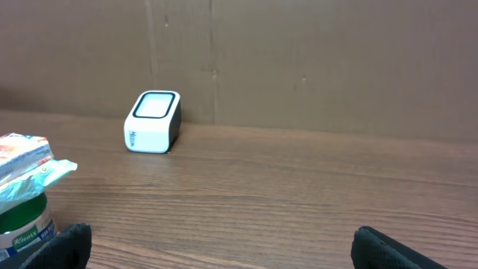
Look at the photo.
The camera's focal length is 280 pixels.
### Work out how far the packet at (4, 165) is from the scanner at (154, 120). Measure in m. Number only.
0.277

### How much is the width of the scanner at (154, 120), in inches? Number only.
4.4

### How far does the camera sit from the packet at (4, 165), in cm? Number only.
25.5

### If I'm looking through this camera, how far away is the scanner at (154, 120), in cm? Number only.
51.5

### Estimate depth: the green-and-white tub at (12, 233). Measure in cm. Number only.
26.6

